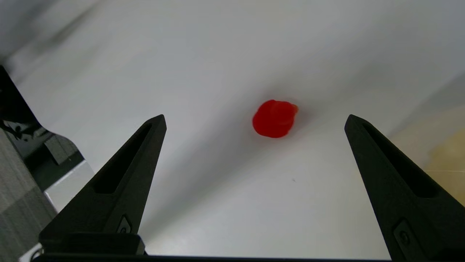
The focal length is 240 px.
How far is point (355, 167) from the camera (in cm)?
29.8
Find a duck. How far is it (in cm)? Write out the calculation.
Pixel: (274, 119)
Edge pixels: (256, 112), (293, 124)
Size in pixels = √((293 − 256)² + (124 − 112)²) = 39 px
Real size ≈ 5.0 cm
Depth = focal length × real size / size in pixels = 240 × 5.0 / 39 = 30.8 cm
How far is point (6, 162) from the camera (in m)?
1.024
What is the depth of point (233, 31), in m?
0.346
